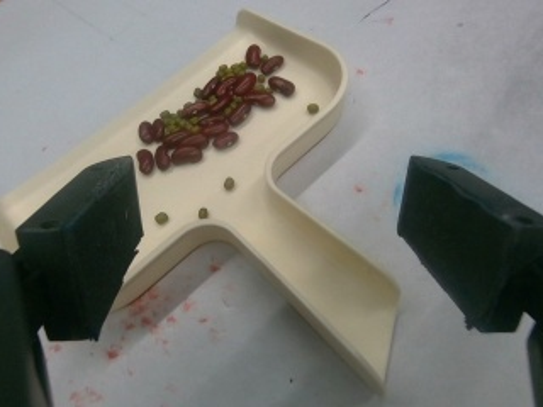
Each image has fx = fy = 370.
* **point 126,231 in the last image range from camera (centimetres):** 9.3
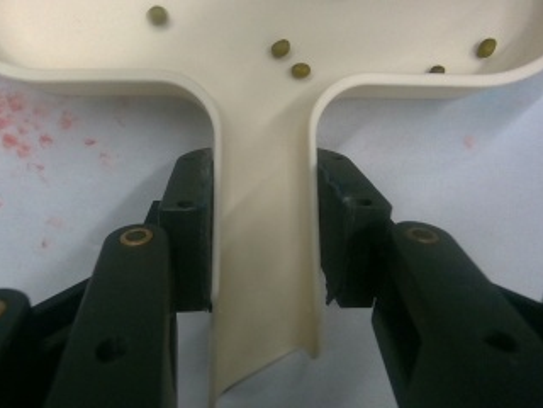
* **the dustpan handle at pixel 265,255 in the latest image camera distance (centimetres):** 9.8
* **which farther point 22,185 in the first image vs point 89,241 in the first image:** point 22,185 in the first image
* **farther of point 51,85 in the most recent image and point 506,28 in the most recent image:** point 506,28 in the most recent image
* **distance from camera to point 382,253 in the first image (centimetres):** 14.4
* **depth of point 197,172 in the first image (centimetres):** 17.9
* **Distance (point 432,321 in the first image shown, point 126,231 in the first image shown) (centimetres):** 10.5
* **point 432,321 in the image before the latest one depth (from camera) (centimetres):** 13.0
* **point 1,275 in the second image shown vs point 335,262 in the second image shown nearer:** point 335,262 in the second image shown
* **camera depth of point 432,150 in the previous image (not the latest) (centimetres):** 16.4
